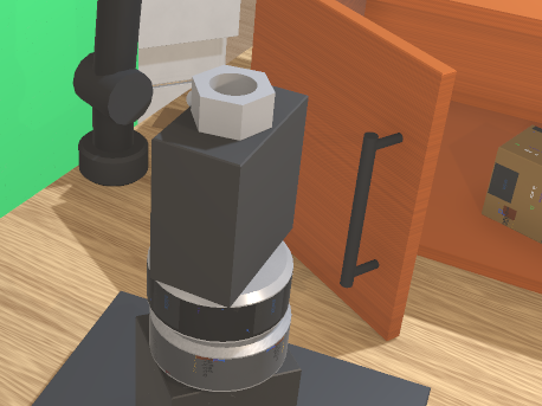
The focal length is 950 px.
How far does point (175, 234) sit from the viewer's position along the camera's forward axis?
1.645 feet

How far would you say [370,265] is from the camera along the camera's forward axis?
803mm

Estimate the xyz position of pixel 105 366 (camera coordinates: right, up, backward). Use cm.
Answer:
(-12.1, -12.0, -69.5)

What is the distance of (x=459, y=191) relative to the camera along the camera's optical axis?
101.5cm

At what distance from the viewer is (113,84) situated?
0.924 m

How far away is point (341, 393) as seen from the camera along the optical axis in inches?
27.37

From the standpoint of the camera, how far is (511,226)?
3.160 feet

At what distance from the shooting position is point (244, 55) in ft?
4.178

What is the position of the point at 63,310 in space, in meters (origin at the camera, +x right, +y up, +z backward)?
(-0.182, -0.095, -0.827)

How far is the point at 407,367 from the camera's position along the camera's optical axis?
2.653 feet

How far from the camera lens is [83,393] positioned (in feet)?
2.201
